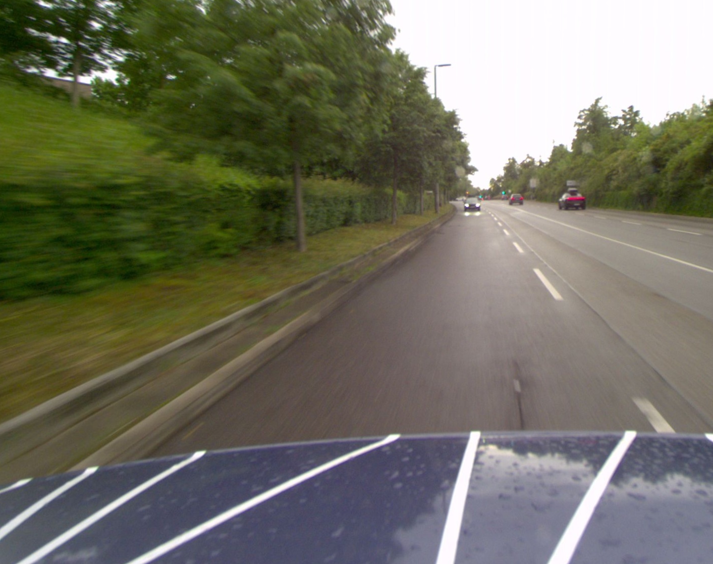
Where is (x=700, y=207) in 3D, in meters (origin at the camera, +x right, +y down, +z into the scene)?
(17.45, -3.45, 19.69)

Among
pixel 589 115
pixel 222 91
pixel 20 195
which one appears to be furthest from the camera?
pixel 589 115

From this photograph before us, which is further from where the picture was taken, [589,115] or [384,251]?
[589,115]

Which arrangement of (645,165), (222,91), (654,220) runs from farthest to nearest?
(645,165) > (654,220) > (222,91)

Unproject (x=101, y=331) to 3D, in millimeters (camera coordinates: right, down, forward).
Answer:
(-2325, 403, 5407)

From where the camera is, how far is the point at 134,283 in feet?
21.3

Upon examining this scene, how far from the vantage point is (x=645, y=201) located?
1091 inches

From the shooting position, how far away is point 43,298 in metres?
5.48

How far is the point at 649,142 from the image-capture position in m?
30.3

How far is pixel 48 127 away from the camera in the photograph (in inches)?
604

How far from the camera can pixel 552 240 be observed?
1564cm

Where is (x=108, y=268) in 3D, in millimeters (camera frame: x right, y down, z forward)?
(-2643, -225, 6137)

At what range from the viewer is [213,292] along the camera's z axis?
23.7 ft

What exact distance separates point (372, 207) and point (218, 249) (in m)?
10.3

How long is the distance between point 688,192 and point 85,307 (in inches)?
1035

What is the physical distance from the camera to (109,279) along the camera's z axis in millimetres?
6222

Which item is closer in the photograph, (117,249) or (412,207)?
(117,249)

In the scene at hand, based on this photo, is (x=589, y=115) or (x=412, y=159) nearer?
(x=412, y=159)

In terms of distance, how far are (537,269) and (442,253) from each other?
168 inches

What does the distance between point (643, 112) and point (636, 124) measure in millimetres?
6917

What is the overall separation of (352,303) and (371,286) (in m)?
1.29

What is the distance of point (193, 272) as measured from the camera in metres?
7.77

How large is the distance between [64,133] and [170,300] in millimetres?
11640
